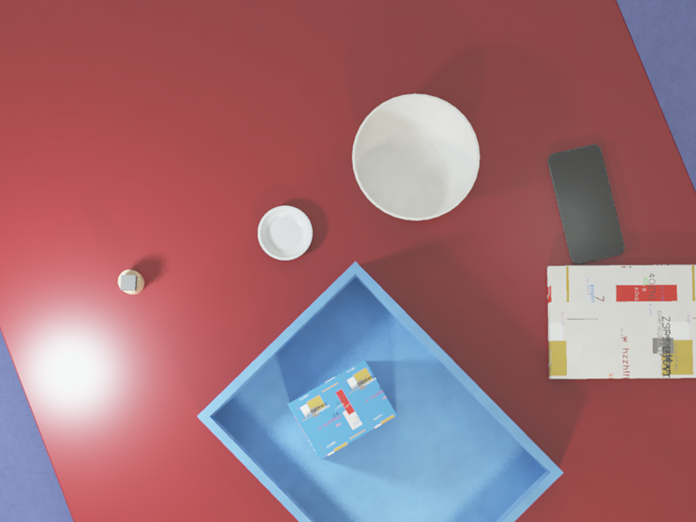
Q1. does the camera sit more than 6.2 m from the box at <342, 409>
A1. no

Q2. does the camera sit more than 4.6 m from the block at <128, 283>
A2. no

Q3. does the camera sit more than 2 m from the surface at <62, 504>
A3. yes

